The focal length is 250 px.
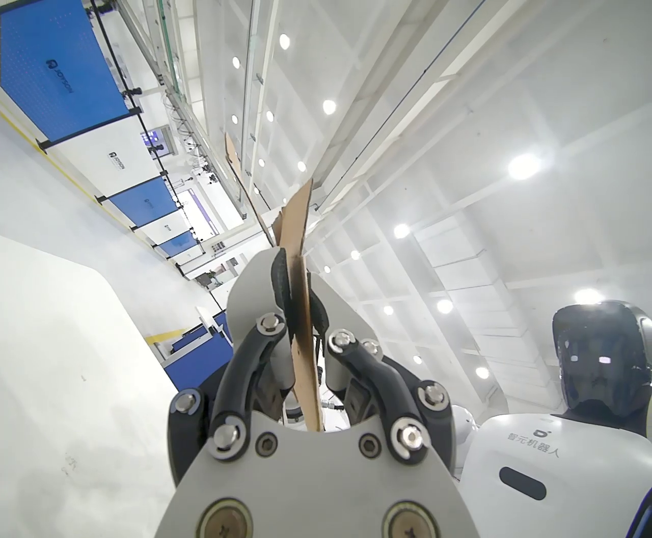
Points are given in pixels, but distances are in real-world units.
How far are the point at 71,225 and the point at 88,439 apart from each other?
9.924 ft

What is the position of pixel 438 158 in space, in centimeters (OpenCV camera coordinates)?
(162.5, -156.2, 319.7)

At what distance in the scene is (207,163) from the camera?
20.793ft

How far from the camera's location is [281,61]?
3848 mm

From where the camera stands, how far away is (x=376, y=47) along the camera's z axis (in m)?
2.594

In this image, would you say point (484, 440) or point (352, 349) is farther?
point (484, 440)

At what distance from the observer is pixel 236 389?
69 mm

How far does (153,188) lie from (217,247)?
2.580 meters

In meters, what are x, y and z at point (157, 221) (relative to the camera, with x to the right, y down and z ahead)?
(-3.110, -1.037, 4.624)

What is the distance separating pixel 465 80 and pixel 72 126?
423.2cm

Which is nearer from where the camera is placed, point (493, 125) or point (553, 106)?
point (553, 106)

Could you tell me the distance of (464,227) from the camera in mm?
3379

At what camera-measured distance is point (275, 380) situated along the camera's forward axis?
9.2 cm

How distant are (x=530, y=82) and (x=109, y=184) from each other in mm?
5264

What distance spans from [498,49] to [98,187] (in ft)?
16.869

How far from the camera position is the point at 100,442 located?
27.8 centimetres

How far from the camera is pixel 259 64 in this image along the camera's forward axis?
389.0 cm

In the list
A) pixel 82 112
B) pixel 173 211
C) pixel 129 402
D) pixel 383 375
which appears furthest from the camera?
pixel 173 211

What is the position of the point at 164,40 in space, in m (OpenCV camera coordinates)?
(-3.217, -4.926, 4.678)

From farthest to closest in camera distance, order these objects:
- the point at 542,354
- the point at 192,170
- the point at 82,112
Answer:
the point at 192,170
the point at 542,354
the point at 82,112

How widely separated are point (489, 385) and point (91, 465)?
6.215 m

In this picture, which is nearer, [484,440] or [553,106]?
[484,440]

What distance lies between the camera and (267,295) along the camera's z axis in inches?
4.11
